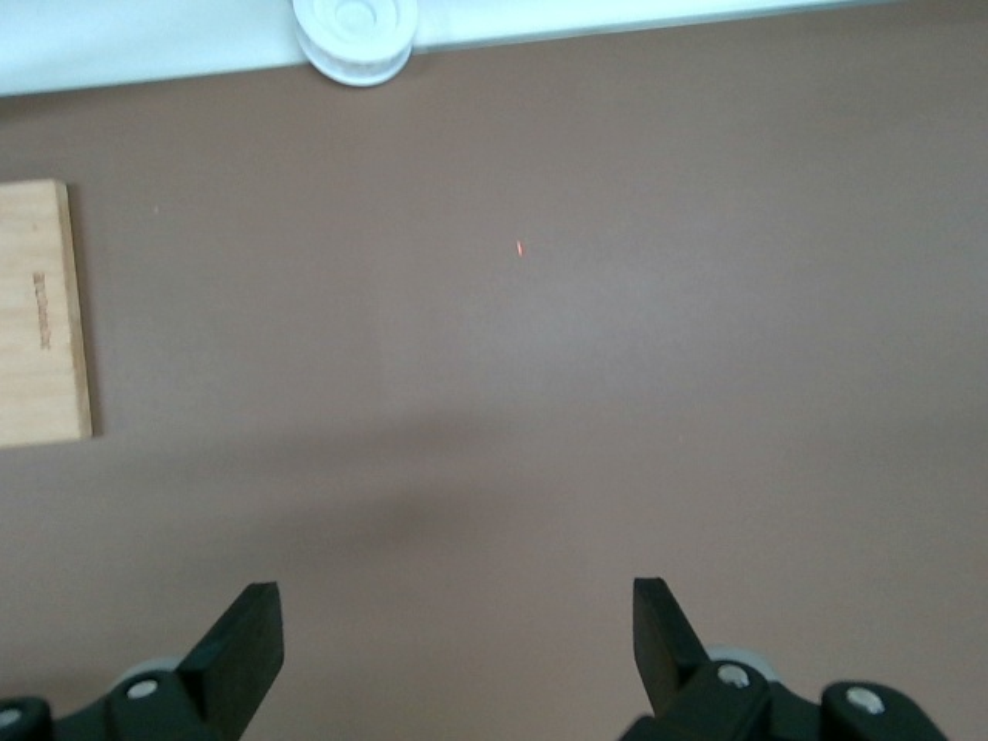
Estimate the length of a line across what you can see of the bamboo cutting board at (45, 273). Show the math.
Actual size ≈ 24.0 cm
Opposite edges: (45, 181), (45, 442)
Size in pixels = 442 - 181 = 261 px
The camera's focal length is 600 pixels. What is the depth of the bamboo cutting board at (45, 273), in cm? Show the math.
Depth = focal length * actual size / size in pixels = 600 * 24.0 / 261 = 55.2 cm
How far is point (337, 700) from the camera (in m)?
0.56
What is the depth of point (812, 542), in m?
0.56
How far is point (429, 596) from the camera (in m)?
0.56
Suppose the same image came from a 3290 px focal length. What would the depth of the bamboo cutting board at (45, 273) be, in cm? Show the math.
Depth = focal length * actual size / size in pixels = 3290 * 24.0 / 261 = 302.5 cm
